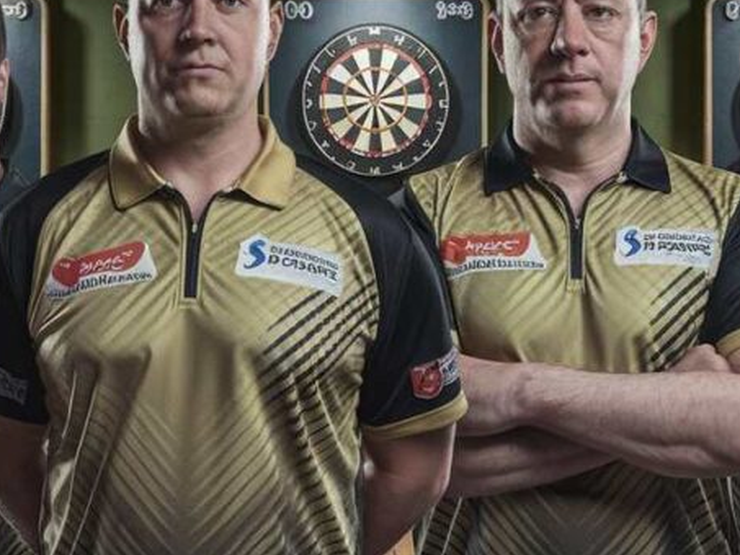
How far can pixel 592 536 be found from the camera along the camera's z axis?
4.97 ft

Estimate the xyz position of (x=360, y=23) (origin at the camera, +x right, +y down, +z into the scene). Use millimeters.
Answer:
(-57, -1472, 6413)

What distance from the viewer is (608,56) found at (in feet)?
4.83

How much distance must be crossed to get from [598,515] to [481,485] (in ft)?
0.55

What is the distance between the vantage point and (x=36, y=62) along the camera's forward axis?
250 inches

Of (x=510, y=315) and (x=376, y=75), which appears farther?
(x=376, y=75)

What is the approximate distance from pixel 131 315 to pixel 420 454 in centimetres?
41

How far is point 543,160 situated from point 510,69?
0.48 feet

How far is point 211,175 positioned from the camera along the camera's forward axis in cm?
142

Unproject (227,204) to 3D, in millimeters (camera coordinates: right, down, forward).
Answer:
(-178, -92, 1401)

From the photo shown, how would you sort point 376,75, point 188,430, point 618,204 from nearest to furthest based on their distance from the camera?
point 188,430, point 618,204, point 376,75

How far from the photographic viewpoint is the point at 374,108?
6.38 metres

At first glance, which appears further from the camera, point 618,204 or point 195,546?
point 618,204

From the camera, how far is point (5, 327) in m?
1.39

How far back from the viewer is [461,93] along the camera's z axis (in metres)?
6.41

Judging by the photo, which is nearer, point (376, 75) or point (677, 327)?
point (677, 327)

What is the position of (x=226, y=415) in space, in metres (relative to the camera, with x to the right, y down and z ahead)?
(-0.17, 0.16, 1.31)

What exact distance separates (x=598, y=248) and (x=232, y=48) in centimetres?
58

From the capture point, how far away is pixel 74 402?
4.37 feet

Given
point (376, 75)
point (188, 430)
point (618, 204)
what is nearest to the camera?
point (188, 430)

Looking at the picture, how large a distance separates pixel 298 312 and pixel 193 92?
0.29 m

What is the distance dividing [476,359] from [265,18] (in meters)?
0.52

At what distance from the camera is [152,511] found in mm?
1313
